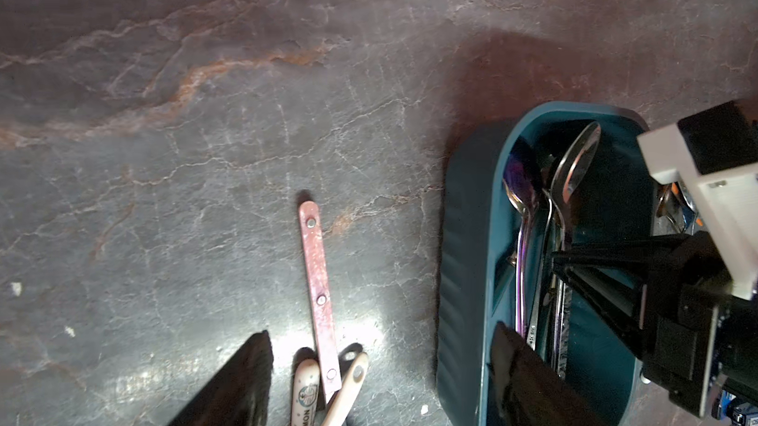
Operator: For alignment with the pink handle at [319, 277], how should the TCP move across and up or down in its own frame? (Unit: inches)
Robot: The alignment correction needed for the pink handle at [319, 277] in the tool frame is 1.5 inches to the left and 2.1 inches down.
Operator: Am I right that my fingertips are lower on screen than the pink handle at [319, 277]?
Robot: Yes.
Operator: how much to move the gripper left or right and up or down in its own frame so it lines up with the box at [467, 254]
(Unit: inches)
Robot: The sideways and vertical offset from the gripper's axis to the box at [467, 254] is 2.1 inches to the right and 1.8 inches down.
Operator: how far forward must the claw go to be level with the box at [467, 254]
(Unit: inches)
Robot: Close to 3.5 inches.
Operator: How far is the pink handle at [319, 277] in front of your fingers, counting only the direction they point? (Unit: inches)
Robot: 3.2 inches more.
